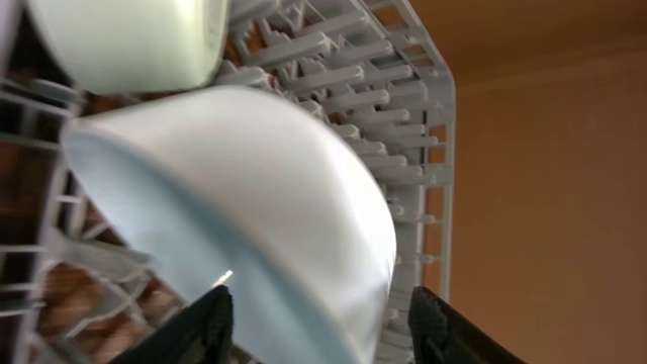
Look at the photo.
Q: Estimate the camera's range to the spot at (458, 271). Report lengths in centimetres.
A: Looks like 64.9 cm.
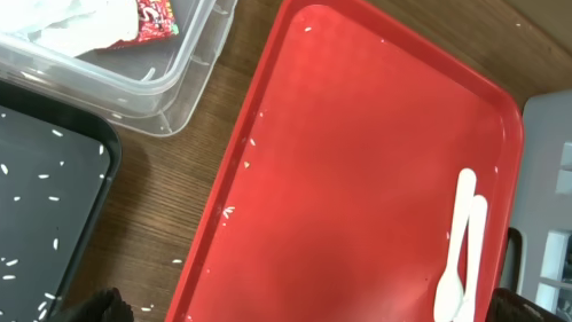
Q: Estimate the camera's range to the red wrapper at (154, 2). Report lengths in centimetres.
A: Looks like 26.7 cm.
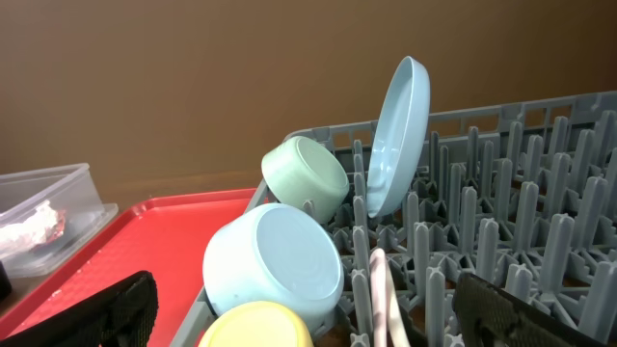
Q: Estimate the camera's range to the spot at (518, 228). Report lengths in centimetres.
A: Looks like 31.6 cm.
